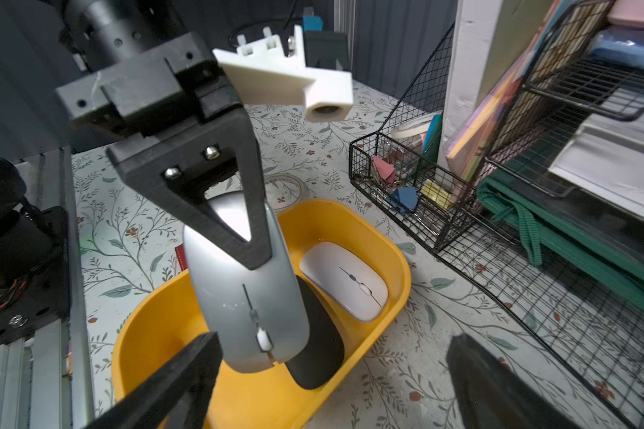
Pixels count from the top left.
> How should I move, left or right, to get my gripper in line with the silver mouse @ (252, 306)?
Left
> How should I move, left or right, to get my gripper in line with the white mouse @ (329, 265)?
Left
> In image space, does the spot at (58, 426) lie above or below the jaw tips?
Below
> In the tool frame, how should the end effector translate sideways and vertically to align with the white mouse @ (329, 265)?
11 mm to the left and 94 mm down
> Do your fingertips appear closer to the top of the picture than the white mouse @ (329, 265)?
No
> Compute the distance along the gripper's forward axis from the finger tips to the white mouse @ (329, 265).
162 mm
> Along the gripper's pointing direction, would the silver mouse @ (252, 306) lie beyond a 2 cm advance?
Yes
